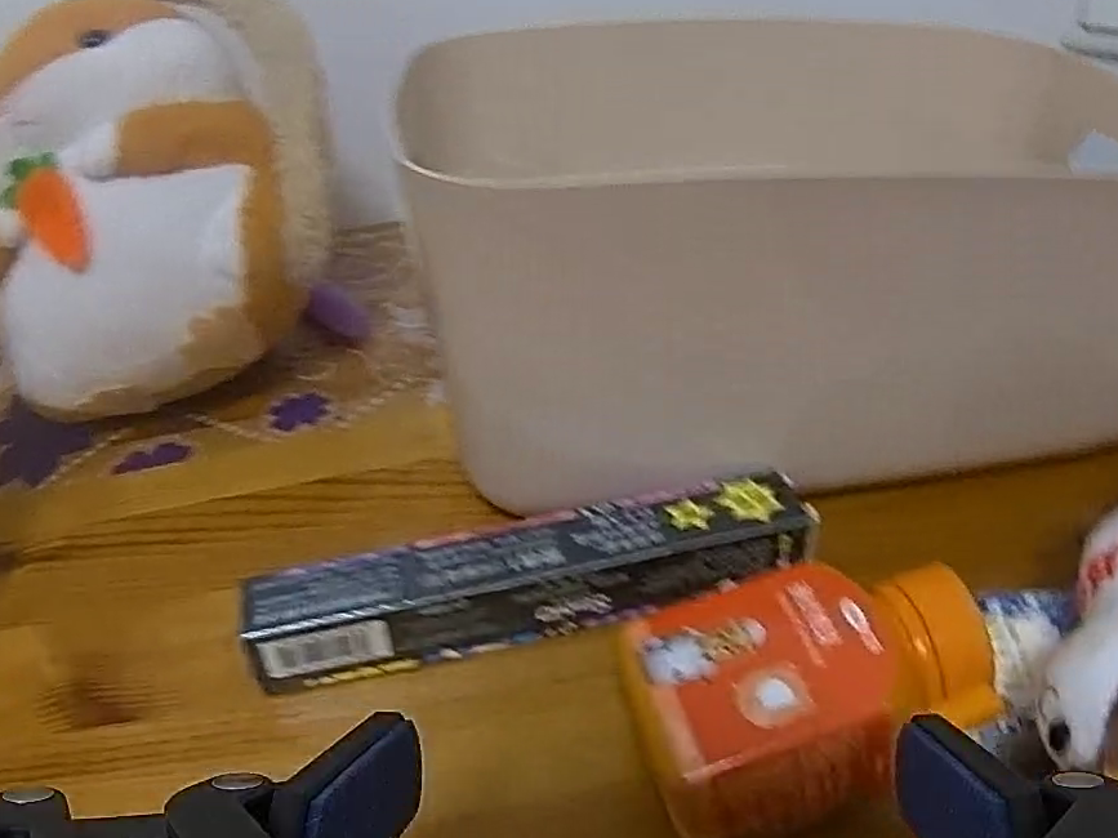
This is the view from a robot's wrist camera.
For grasp planning, which is the physically smaller object: the orange bottle or the beige container at 824,252?
Answer: The orange bottle.
To get to the beige container at 824,252 in this view, which way must the black box at 401,607 slide, left or right?
Answer: Right.
If the robot picked up the black box at 401,607, which horizontal direction would it need to carry it to reach the orange bottle?
Answer: Right.
relative to the beige container at 824,252, is the orange bottle down or up in the photo
Answer: Down.
Does the black box at 401,607 measure narrower than 55 mm? Answer yes or no.
Answer: Yes.
Should the black box at 401,607 go down or up in the frame in order to reach the beige container at 824,252?
Answer: Up.
